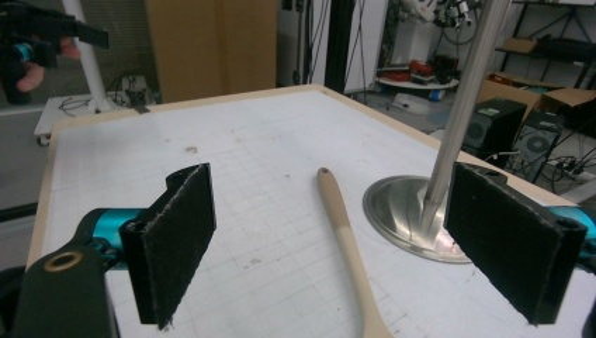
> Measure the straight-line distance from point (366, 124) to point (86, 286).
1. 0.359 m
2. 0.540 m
2.
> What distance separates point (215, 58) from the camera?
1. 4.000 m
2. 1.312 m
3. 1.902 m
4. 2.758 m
3.
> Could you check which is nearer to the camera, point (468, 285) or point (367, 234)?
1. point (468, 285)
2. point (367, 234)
1.
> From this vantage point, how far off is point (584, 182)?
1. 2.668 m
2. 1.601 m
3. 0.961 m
2.
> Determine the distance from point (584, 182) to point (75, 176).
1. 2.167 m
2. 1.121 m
1.
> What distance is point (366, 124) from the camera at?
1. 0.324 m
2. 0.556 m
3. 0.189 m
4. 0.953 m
2.
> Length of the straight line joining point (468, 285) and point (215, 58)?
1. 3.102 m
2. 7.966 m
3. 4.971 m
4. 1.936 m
4.
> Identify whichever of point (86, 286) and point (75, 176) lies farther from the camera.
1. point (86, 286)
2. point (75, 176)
2.
